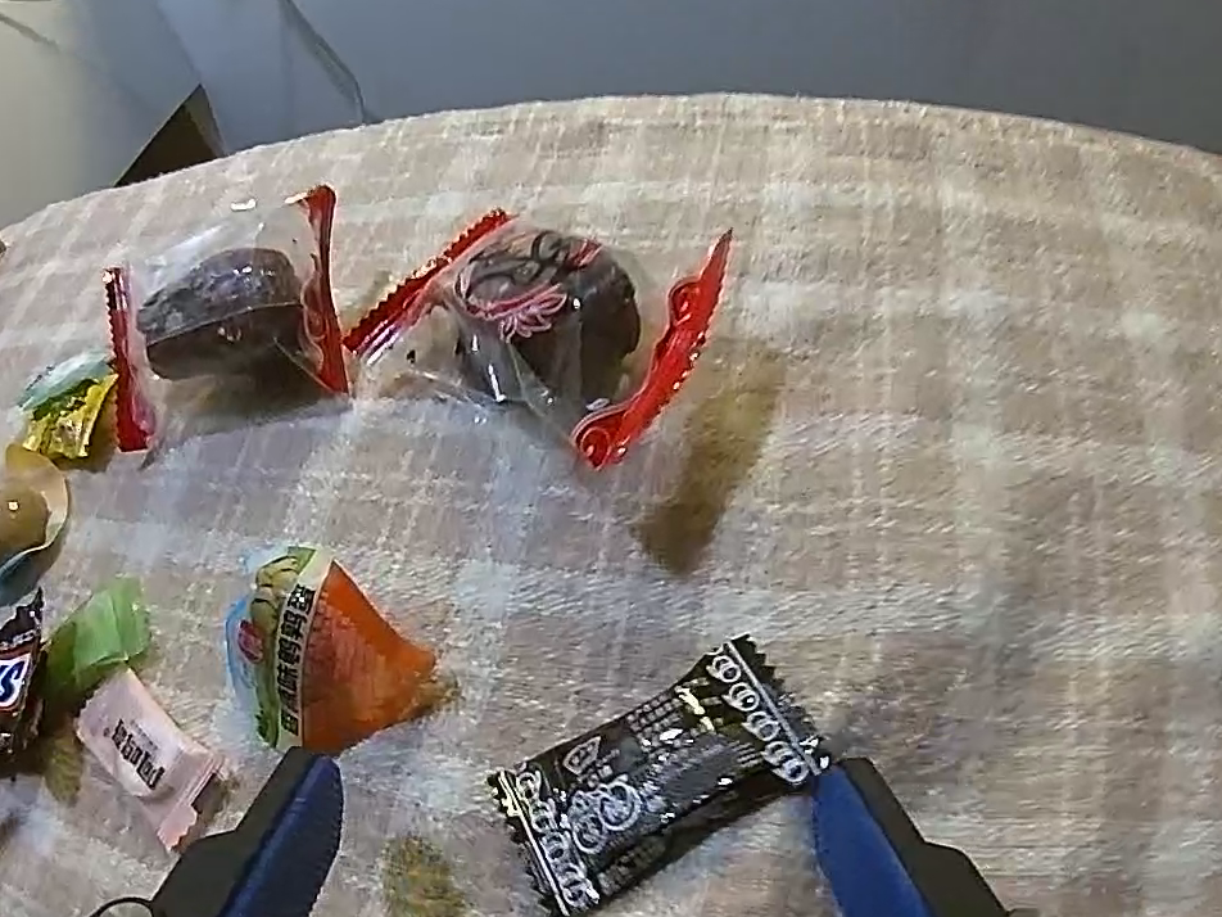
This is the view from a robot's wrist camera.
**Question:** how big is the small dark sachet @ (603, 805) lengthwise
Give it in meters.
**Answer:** I'd put the small dark sachet @ (603, 805) at 0.051 meters.

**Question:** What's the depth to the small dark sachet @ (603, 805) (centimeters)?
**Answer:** That's 12.4 centimeters.

